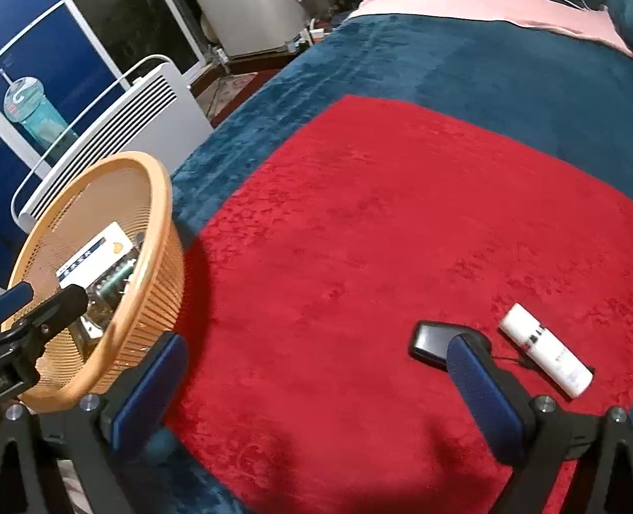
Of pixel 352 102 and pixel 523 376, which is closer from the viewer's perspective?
pixel 523 376

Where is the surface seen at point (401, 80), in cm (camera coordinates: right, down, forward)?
(12.5, -25.8, 39.1)

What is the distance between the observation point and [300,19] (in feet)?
4.439

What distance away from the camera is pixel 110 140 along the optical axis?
31.11 inches

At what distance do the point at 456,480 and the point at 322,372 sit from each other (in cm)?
13.3

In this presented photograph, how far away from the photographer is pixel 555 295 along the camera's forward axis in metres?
0.204

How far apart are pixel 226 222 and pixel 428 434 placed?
26.9 centimetres

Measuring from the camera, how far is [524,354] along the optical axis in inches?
7.51

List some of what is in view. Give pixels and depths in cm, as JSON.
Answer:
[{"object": "red cloth", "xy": [419, 233], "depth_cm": 26.2}]

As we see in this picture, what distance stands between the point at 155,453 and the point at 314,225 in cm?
25.8

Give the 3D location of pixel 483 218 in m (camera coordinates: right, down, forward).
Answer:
(0.152, -0.035, 0.253)

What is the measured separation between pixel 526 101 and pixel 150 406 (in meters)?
0.493

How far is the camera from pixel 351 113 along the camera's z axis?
1.191 feet

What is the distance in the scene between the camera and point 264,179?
331 millimetres

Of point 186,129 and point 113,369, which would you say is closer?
point 113,369

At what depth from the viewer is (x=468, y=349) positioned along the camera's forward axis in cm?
9.6

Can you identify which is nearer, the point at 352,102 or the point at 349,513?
the point at 349,513

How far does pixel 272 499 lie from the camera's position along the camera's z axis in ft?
0.577
